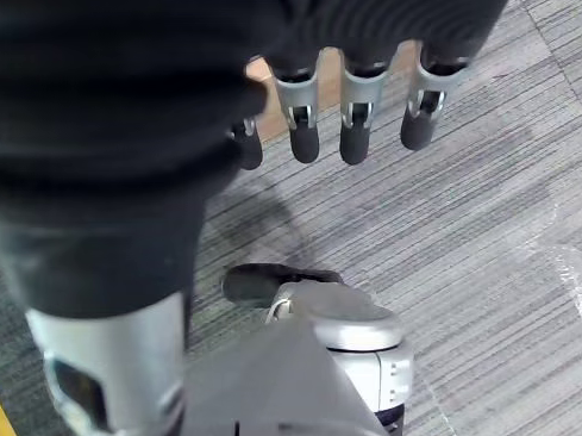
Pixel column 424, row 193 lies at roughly 592 millimeters from the camera.
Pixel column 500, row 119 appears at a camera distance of 597 millimeters.
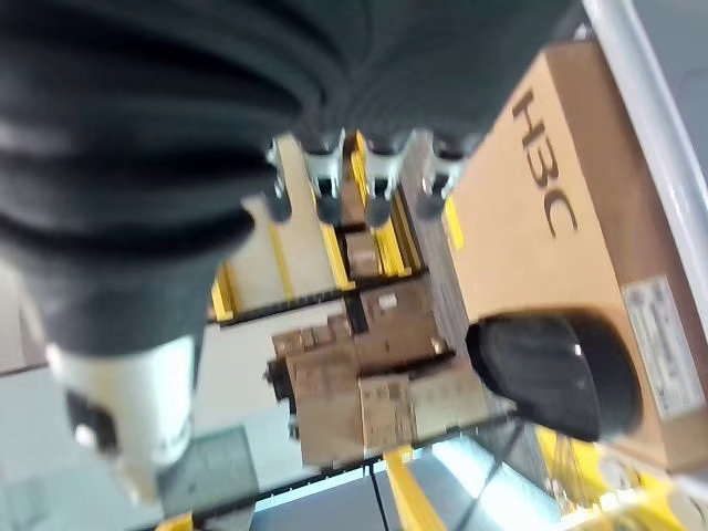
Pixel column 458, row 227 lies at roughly 603 millimeters from the camera.
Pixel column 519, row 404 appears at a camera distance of 489 millimeters.
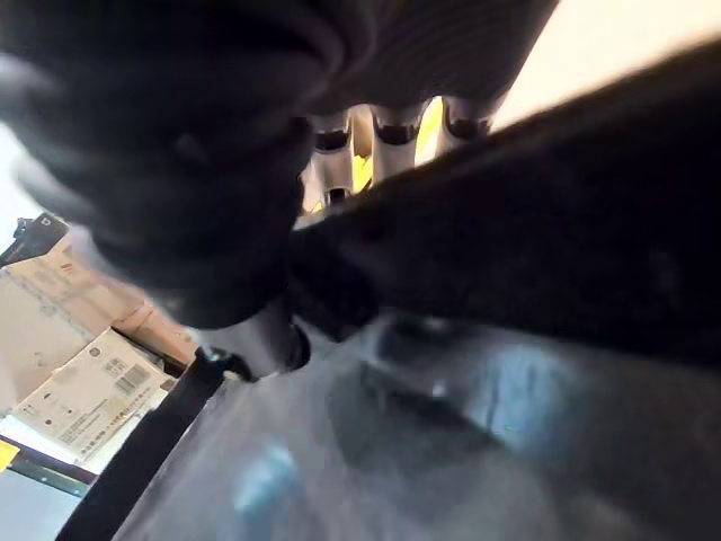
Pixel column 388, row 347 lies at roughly 115 millimeters from the camera.
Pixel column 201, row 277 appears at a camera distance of 72 millimeters.
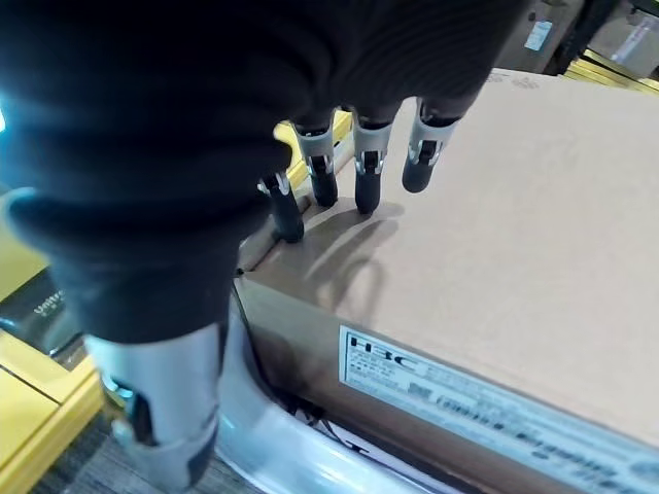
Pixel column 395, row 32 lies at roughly 66 millimeters from the camera.
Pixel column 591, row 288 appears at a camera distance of 154 millimeters.
